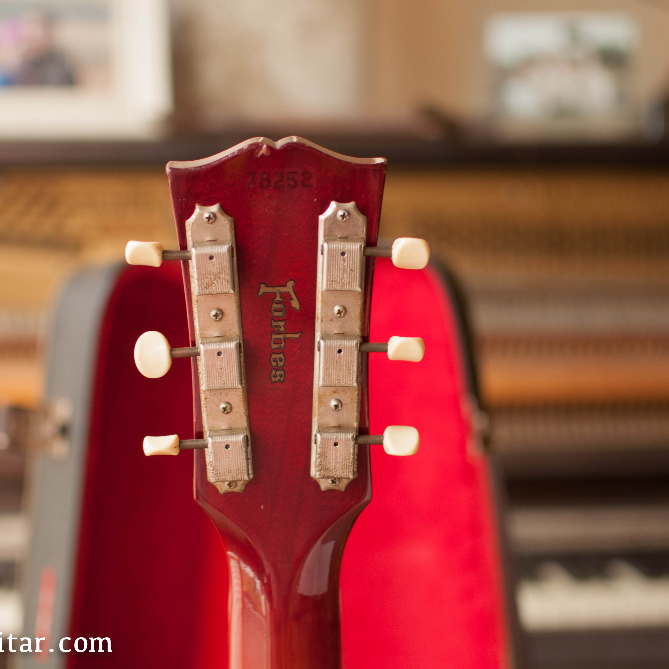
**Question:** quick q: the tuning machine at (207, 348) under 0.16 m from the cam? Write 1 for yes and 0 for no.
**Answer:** 0

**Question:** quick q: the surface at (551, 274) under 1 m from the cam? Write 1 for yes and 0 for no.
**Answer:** 1

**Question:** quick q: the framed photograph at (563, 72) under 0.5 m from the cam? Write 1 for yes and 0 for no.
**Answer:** 0

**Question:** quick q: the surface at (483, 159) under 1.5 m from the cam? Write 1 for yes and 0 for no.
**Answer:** 1

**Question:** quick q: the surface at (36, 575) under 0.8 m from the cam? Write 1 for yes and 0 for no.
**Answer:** 1

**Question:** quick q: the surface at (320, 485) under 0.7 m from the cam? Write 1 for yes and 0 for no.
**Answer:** 1

